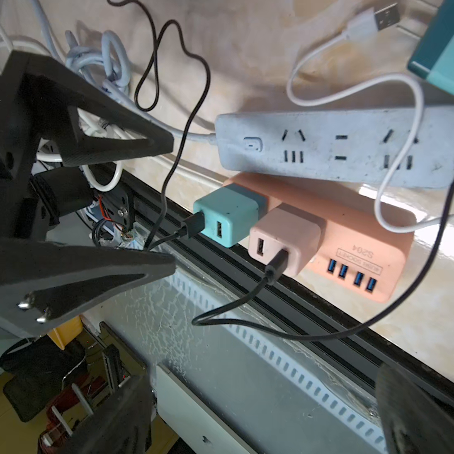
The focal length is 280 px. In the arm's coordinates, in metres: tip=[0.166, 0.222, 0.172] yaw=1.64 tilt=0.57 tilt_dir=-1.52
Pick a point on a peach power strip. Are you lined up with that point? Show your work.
Peach power strip: pixel (360, 256)
Spot straight below the gripper: (369, 233)
Gap right in the picture ≈ -0.003 m
Gap up in the picture ≈ -0.018 m
Picture right, in the arm's axes = (cos(yaw), sin(yaw)) = (cos(1.64), sin(1.64)) = (-0.069, 0.998)
Picture up, in the arm's axes = (-sin(yaw), cos(yaw)) = (-0.998, -0.069)
Move = gap right × picture right + gap up × picture up = -0.003 × (-0.069, 0.998) + (-0.018) × (-0.998, -0.069) = (0.018, -0.002) m
Goal = tip + move = (0.166, 0.222) + (0.018, -0.002) = (0.184, 0.220) m
Length of the move = √(0.018² + (-0.002)²) = 0.018 m
Lined up (within 0.02 m)? 0.018 < 0.02, so yes
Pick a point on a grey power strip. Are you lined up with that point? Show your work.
Grey power strip: pixel (344, 146)
Spot straight below the gripper: (369, 233)
Gap right in the picture ≈ -0.025 m
Gap up in the picture ≈ 0.054 m
Picture right, in the arm's axes = (cos(yaw), sin(yaw)) = (cos(1.64), sin(1.64)) = (-0.069, 0.998)
Picture up, in the arm's axes = (-sin(yaw), cos(yaw)) = (-0.998, -0.069)
Move = gap right × picture right + gap up × picture up = -0.025 × (-0.069, 0.998) + 0.054 × (-0.998, -0.069) = (-0.052, -0.029) m
Goal = tip + move = (0.166, 0.222) + (-0.052, -0.029) = (0.114, 0.193) m
Length of the move = √((-0.052)² + (-0.029)²) = 0.060 m
Lined up (within 0.02 m)? 0.060 ≥ 0.02, so no
